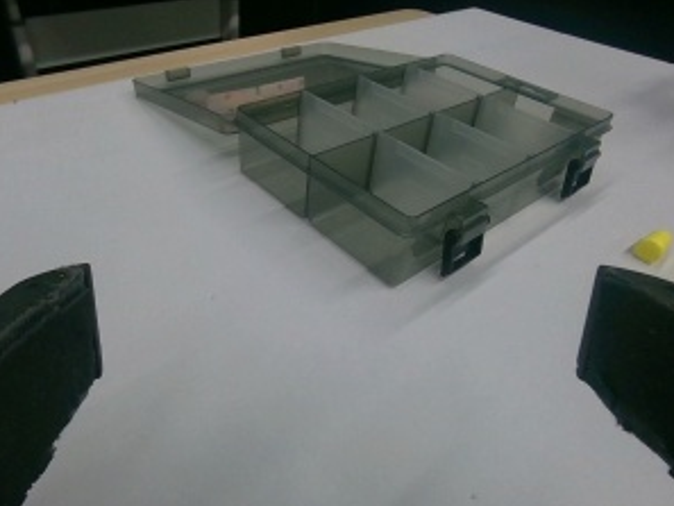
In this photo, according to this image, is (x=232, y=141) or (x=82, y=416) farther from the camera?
(x=232, y=141)

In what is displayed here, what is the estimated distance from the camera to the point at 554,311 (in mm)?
241

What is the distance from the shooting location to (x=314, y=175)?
0.790 ft

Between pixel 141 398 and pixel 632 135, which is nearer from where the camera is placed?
pixel 141 398

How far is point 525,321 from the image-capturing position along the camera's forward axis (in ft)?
0.767

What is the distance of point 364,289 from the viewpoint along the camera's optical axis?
23.7cm

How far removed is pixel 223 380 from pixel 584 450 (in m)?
0.136

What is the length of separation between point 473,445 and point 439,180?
12.5cm

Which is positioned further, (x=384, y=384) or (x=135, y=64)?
(x=135, y=64)

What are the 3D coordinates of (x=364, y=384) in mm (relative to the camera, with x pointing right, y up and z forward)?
(10, -52, 197)

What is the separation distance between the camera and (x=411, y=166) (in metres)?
0.258

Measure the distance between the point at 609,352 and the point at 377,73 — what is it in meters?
0.295

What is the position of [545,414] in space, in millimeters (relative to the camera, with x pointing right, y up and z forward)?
(80, -62, 197)

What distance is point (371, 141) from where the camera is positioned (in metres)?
0.267

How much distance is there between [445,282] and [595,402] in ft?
0.261

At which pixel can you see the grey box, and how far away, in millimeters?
[405, 171], 263 millimeters

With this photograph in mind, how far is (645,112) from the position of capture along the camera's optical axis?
44.9 centimetres

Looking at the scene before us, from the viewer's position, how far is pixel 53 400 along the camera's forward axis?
0.226 ft
